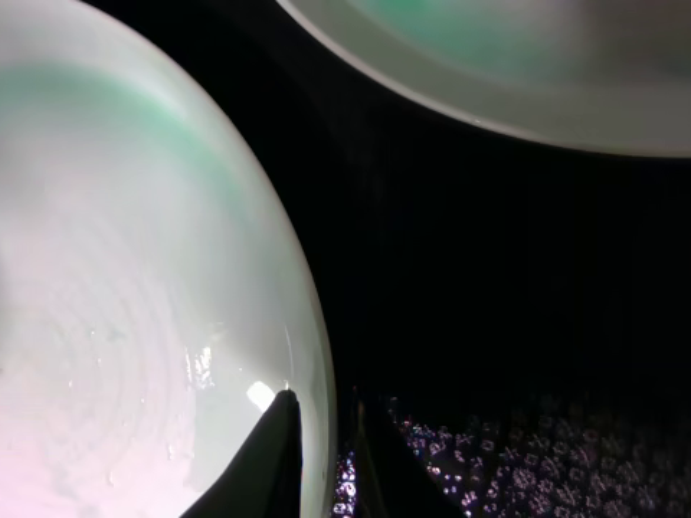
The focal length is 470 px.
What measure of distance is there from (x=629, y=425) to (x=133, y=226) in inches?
4.62

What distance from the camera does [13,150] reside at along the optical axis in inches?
4.67

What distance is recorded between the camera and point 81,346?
0.119 meters

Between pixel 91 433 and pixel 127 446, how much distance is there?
1.2cm

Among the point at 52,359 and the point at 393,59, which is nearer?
the point at 393,59

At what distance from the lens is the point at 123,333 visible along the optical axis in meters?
0.116

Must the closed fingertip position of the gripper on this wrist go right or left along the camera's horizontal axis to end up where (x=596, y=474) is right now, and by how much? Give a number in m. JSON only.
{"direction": "right", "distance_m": 0.056}

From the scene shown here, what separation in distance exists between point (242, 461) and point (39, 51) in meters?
0.112

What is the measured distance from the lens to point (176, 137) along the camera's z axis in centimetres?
10.8

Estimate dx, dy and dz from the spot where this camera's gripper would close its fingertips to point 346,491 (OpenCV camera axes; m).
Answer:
(0.006, 0.019, 0.013)

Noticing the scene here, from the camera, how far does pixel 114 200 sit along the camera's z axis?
114mm

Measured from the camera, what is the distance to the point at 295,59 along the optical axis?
10.3 cm

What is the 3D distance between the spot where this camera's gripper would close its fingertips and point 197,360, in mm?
36

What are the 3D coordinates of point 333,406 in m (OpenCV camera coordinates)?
(-0.003, 0.033, 0.104)

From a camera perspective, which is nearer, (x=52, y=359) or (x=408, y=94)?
(x=408, y=94)

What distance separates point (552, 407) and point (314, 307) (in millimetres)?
53

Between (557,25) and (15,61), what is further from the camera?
(15,61)

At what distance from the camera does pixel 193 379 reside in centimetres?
11.2

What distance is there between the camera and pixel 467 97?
0.085 metres

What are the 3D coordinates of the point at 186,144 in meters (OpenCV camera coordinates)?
(-0.038, -0.027, 0.108)

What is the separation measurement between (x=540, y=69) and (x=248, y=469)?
85mm

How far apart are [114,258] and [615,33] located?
0.389ft

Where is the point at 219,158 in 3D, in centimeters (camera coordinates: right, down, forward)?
(-2.9, -2.3, 10.6)

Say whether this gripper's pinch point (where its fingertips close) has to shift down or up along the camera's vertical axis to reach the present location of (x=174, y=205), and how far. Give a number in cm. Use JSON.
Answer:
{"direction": "up", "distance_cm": 4.7}

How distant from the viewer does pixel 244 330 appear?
108 mm
